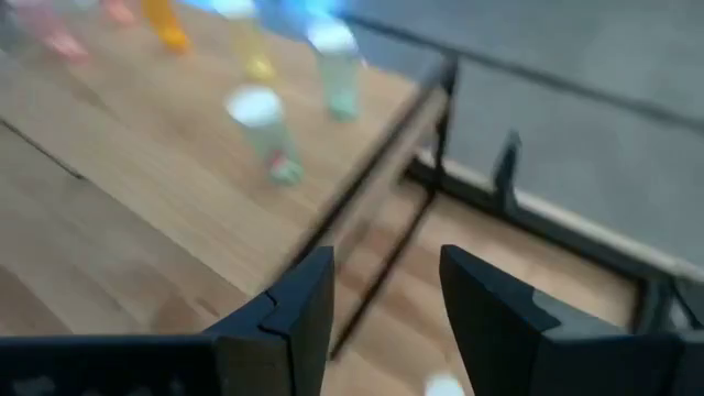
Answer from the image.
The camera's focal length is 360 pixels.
[request] Work out how far point x=202, y=109 is from the camera's viewpoint.
[reply] 286 millimetres
[request] Not the pixel distance, the real one: how far is point x=567, y=32 from point x=682, y=116?
[reply] 655 millimetres
[request] Of point x=516, y=336 and point x=682, y=116, which one is farther from the camera?
[reply] Point x=682, y=116
[request] If you measured from the camera, would point x=75, y=35 or point x=567, y=32 be closer?
[reply] Point x=75, y=35
[request] Depth check: is point x=418, y=43 in front of point x=26, y=370 from the camera's point of view?
[reply] No
[request] Point x=418, y=43 is how far from point x=75, y=35?
[reply] 1652 millimetres
[request] What distance separates point x=516, y=336 from point x=26, y=370?
[reply] 69 millimetres
